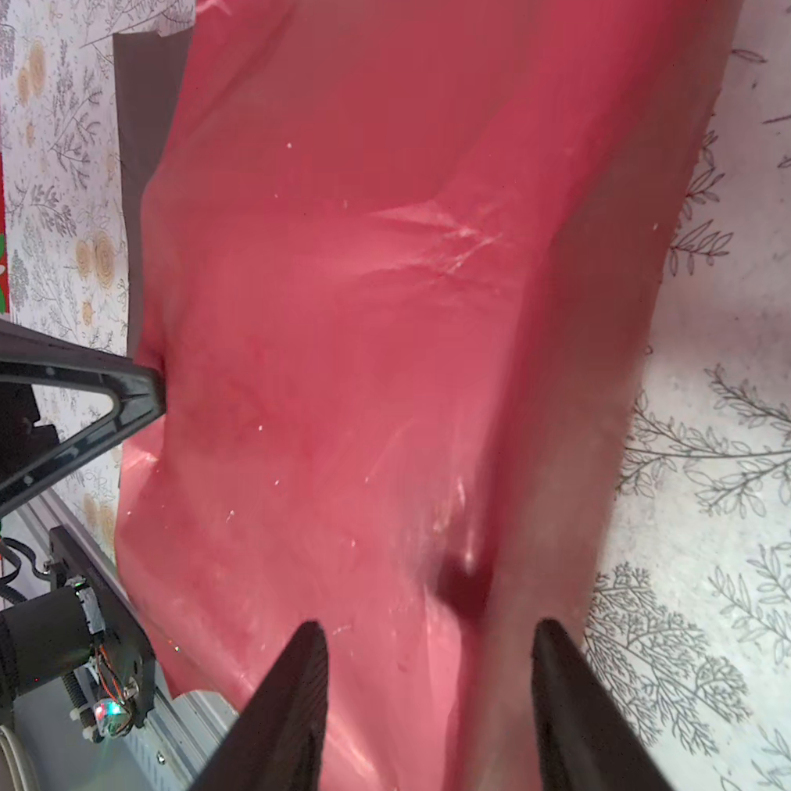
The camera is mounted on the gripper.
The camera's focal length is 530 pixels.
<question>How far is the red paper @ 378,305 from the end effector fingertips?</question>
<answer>6.4 centimetres</answer>
